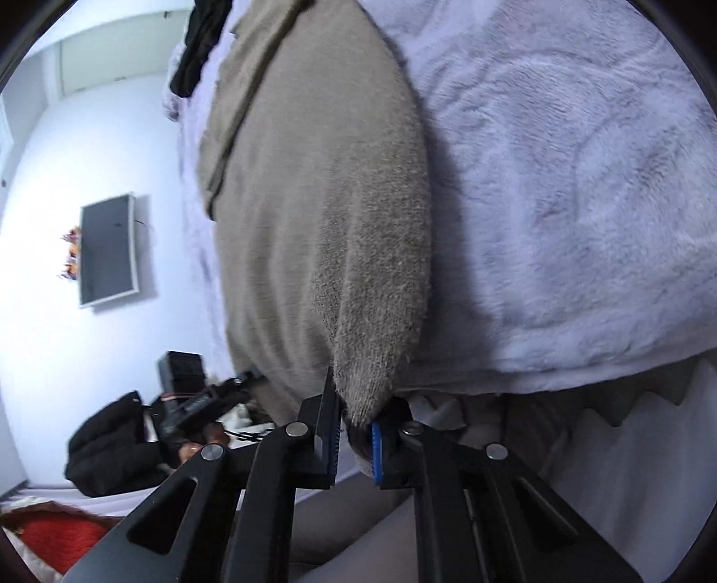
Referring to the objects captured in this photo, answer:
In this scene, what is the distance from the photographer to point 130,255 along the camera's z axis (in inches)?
50.27

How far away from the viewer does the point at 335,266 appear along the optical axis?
11.6 cm

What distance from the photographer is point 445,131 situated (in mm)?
87

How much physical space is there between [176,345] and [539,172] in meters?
1.78

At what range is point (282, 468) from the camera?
0.06 meters

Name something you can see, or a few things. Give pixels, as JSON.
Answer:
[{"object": "dark framed screen", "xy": [107, 249]}, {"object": "black garment", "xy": [197, 50]}]

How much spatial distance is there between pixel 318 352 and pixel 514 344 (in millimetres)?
96

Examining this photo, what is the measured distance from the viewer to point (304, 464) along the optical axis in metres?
0.07

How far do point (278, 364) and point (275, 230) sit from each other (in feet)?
0.33

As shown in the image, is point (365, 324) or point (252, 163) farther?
point (252, 163)

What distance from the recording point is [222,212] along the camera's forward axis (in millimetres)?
367

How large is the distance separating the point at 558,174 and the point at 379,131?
72 mm

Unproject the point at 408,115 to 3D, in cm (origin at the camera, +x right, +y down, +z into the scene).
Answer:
(2.1, -7.4, 8.8)

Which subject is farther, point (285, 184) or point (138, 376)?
point (138, 376)

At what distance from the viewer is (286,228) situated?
16.9 centimetres

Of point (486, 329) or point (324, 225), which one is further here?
point (324, 225)

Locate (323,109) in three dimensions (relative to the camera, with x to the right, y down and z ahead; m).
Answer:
(-0.018, -0.114, 0.131)

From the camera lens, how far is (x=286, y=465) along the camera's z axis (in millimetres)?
64
